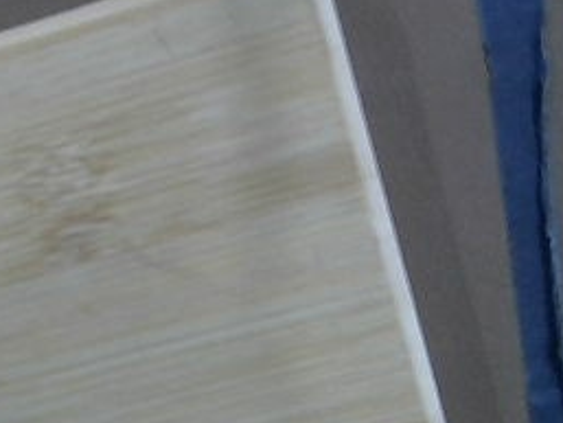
Need depth of point (x=415, y=362) from the camera. Round it. Write numbers in words.
sixteen centimetres
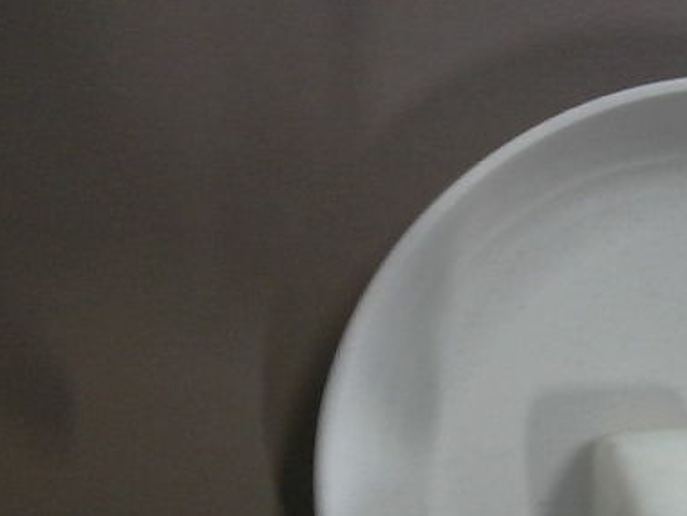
Need depth of point (x=26, y=19) from the camera. Round it. Write numbers in words.
twenty-two centimetres
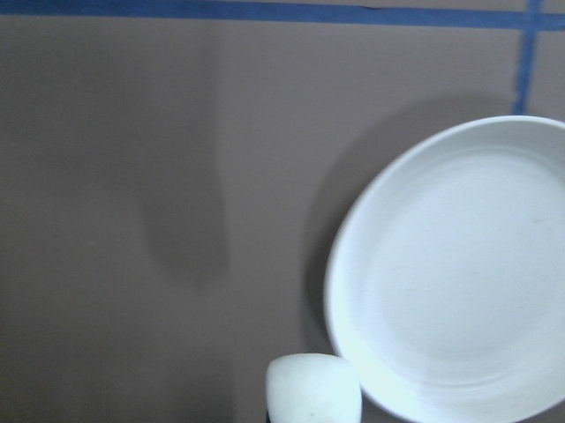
Need depth of point (x=333, y=47) from the camera. Round it. Write numbers in words.
twenty-four centimetres
